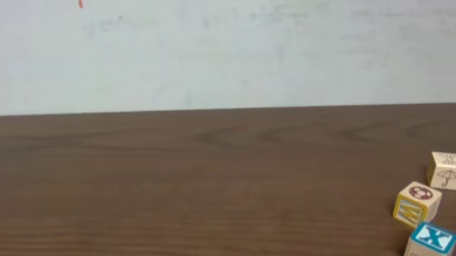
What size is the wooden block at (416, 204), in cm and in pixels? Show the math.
True span ≈ 4.0 cm
Opposite edges: (409, 223), (425, 185)
Span in the image = √((425 − 409)² + (223 − 185)²) = 41 px
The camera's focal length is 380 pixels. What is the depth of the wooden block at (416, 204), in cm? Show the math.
Depth = focal length × true span / span in the image = 380 × 4.0 / 41 = 37.1 cm
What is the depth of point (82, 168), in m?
0.468
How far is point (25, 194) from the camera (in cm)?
42.5
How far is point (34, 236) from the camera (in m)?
0.365
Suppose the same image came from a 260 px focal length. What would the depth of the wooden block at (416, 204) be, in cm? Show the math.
Depth = focal length × true span / span in the image = 260 × 4.0 / 41 = 25.4 cm
